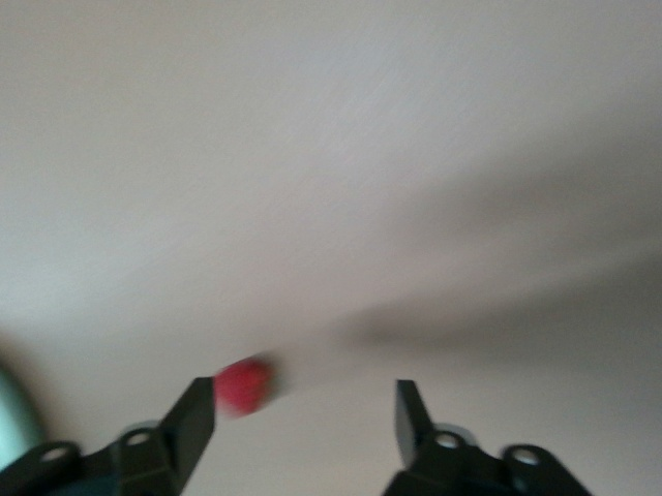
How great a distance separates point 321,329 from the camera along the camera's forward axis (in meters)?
0.232

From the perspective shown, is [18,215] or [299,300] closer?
[299,300]

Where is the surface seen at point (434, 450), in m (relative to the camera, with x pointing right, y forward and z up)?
(0.027, 0.106, -0.053)

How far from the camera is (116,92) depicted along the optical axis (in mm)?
240

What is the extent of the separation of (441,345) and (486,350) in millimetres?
23

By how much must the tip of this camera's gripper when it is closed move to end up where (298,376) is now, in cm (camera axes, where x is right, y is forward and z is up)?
(-1.1, 8.2, -1.8)

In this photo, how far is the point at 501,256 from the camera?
0.190 meters

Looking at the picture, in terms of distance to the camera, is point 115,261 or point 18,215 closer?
point 115,261

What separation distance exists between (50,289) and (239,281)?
0.171 m

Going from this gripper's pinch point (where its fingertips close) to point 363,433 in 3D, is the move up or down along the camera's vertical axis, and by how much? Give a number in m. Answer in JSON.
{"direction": "down", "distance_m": 0.051}

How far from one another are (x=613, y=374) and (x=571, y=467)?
0.182 feet

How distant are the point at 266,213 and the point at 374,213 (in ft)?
0.205

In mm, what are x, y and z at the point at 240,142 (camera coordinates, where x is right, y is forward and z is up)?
(-51, 221, 59)

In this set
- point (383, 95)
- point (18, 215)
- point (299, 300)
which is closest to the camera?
point (383, 95)

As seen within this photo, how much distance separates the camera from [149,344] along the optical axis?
11.05 inches

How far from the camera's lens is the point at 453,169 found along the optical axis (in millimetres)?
188

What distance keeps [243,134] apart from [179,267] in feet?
0.315

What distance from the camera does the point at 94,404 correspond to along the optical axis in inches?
12.50

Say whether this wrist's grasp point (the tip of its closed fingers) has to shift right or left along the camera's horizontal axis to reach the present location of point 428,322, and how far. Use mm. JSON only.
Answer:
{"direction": "right", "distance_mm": 61}

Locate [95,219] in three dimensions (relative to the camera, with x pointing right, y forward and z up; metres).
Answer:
(-0.161, 0.270, 0.020)

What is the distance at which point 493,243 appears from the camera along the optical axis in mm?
190

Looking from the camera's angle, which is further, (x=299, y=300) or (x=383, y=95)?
(x=299, y=300)

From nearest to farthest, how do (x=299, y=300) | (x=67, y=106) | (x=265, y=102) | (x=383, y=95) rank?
(x=383, y=95)
(x=265, y=102)
(x=299, y=300)
(x=67, y=106)

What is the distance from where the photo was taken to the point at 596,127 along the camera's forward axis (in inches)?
6.51

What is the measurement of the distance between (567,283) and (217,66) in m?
0.208

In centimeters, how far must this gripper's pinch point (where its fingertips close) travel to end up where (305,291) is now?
7.5

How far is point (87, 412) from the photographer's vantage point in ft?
1.061
